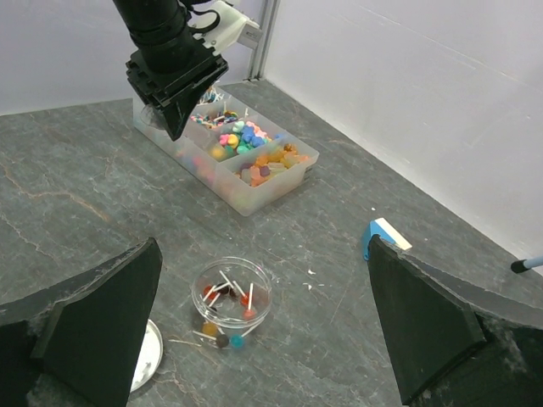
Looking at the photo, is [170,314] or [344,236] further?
[344,236]

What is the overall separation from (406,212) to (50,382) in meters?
0.64

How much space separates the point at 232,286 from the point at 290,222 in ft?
0.54

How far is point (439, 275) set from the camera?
4.02 inches

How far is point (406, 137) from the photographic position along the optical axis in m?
0.74

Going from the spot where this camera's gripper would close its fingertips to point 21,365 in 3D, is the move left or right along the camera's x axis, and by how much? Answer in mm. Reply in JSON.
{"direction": "left", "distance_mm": 42}

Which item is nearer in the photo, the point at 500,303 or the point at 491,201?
the point at 500,303

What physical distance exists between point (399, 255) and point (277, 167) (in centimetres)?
49.4

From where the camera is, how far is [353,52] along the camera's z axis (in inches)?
30.30

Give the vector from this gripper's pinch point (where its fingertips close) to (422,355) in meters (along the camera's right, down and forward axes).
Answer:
(0.044, 0.023, -0.052)

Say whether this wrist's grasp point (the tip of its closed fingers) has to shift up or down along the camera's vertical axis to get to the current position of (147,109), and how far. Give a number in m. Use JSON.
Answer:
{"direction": "up", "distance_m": 0.129}

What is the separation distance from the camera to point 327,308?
45.5 cm

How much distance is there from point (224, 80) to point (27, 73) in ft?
1.45

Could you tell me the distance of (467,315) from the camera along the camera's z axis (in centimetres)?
7.6

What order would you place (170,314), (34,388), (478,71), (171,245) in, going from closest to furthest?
(34,388)
(170,314)
(171,245)
(478,71)

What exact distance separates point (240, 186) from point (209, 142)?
13.1cm

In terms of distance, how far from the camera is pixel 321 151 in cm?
73.7

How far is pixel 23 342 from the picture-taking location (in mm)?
65

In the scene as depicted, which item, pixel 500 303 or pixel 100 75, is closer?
pixel 500 303

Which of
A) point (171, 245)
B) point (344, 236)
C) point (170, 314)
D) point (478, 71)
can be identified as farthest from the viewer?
point (478, 71)

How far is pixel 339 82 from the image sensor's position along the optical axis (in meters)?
0.81

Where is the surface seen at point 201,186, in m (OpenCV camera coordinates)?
(-0.109, -0.027, 0.570)

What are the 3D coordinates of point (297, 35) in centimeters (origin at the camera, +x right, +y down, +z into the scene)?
(6.1, -39.5, 86.0)

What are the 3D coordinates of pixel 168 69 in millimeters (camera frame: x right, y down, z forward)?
(-111, -145, 392)

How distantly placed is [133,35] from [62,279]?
0.884 feet

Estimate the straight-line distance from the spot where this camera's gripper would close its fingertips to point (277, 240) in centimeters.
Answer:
37.3

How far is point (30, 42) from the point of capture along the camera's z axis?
2.032 feet
